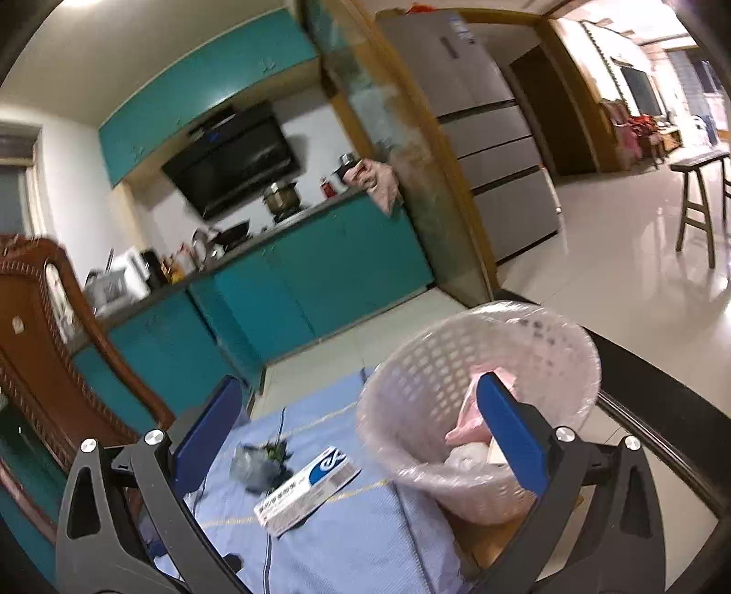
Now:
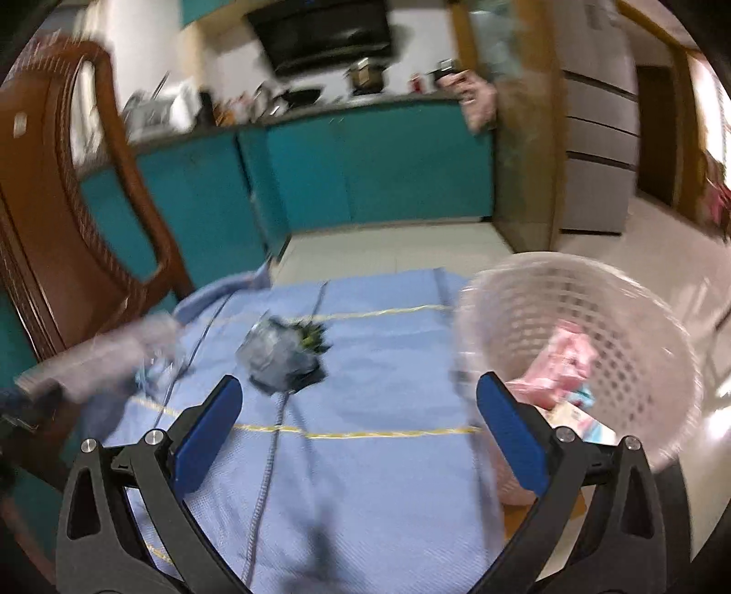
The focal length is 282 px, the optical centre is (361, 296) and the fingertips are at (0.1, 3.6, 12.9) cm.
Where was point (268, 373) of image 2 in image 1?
[253, 481]
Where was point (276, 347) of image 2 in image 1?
[251, 463]
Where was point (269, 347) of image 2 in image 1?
[246, 464]
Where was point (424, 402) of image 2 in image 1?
[360, 470]
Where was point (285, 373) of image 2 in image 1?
[264, 478]
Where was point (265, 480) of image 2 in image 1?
[267, 553]
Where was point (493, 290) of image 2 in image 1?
[389, 376]
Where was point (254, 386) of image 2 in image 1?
[248, 492]
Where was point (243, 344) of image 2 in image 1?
[231, 467]
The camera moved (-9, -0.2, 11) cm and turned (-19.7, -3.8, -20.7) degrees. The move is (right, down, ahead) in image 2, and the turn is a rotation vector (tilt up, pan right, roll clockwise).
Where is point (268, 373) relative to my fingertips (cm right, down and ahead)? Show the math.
In image 1: (253, 481)
Lens distortion: too large to triangulate
Depth ≈ 24.1 cm
Right of the camera ≈ -8.4 cm
Down from the camera ≈ 7.0 cm
Offset = (right, down, depth) - fingertips = (-8.4, 7.0, 24.1) - (0.1, 3.6, 12.9) = (-8.5, 3.4, 11.2) cm
Between the fingers? no
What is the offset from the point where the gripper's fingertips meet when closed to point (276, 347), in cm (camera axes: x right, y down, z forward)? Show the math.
In image 1: (251, 463)
Lens distortion: too large to triangulate
Depth ≈ 24.2 cm
Right of the camera ≈ -7.6 cm
Down from the camera ≈ 4.6 cm
Offset = (right, down, depth) - fingertips = (-7.6, 4.6, 24.2) - (0.1, 3.6, 12.9) = (-7.7, 1.0, 11.3) cm
Between the fingers? no
